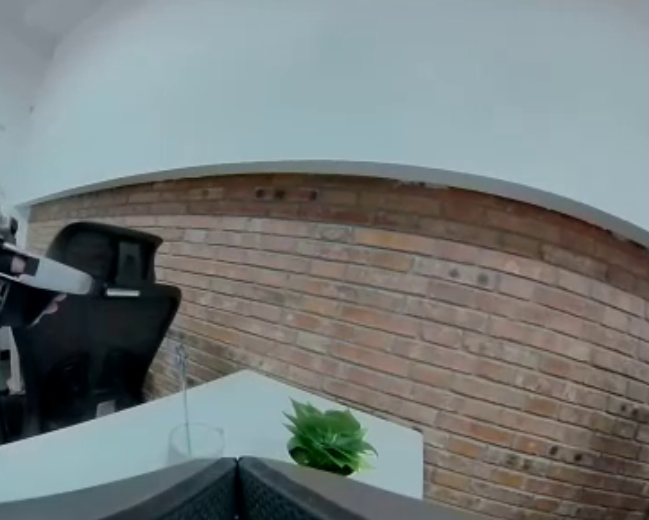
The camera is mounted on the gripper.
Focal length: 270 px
- Give me the range from the camera to the surface at (x=470, y=415).
- Approx. 695mm.
- Give the pixel coordinates of a stick.
- (x=185, y=415)
- Looking at this photo, what's the depth of the surface at (x=192, y=415)?
- Approx. 481mm.
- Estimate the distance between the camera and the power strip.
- I don't see a power strip.
